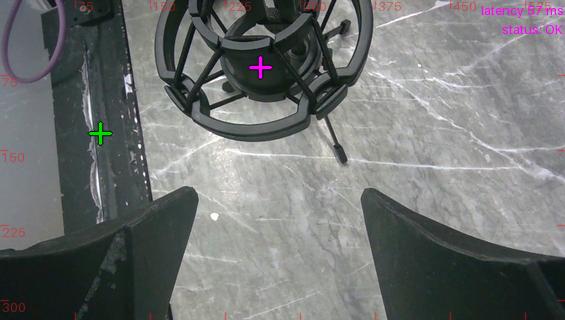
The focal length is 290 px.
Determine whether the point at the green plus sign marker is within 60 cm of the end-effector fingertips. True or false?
True.

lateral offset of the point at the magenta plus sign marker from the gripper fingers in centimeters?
Left by 0.5 cm.

